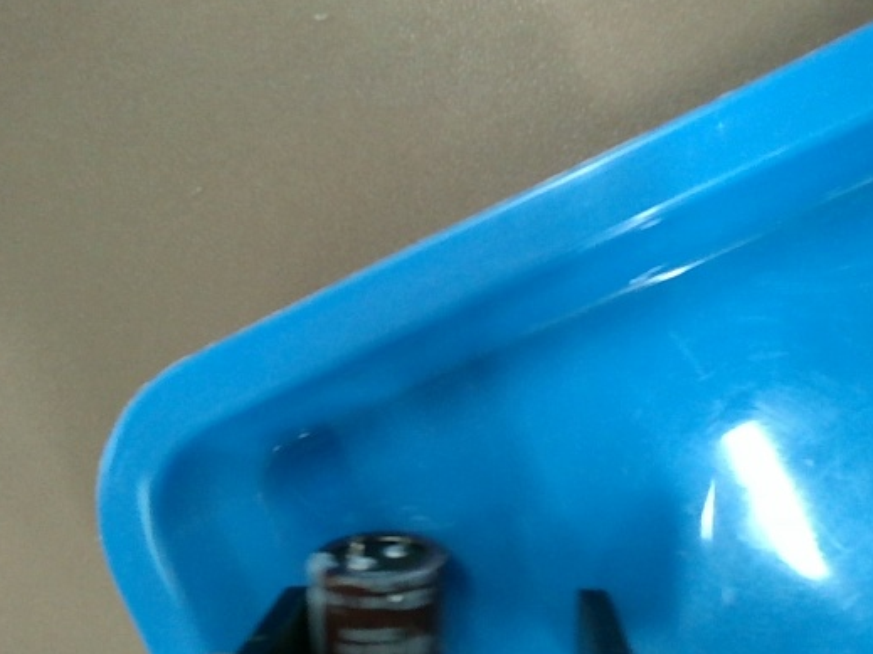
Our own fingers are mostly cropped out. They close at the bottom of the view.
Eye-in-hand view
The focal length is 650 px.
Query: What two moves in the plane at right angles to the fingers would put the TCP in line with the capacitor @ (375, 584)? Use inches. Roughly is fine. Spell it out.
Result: Left zero inches, up one inch.
